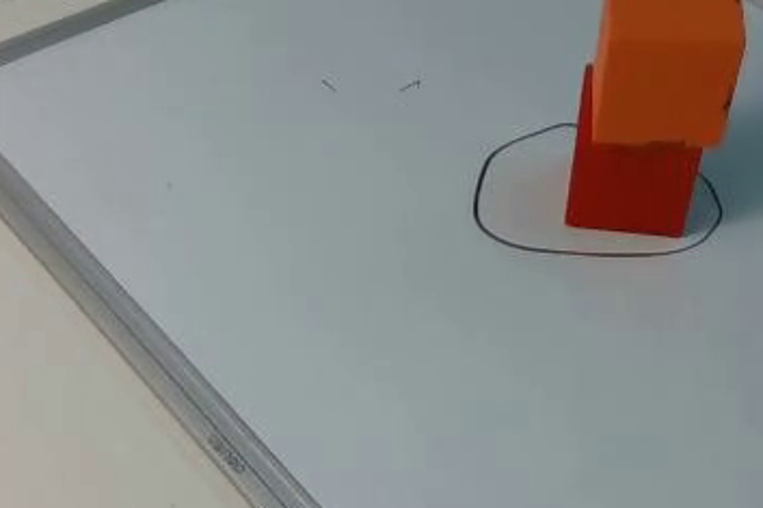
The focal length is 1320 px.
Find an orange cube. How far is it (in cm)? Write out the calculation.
Location: (673, 37)
Endpoints: (597, 53), (742, 57)
Span in pixels = √((742 - 597)² + (57 - 53)²) = 145 px
Physical span ≈ 5.3 cm
Depth = focal length × physical span / span in pixels = 1320 × 5.3 / 145 = 48.2 cm
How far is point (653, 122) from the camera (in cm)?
51.9
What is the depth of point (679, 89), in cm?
50.6
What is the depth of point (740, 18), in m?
0.496
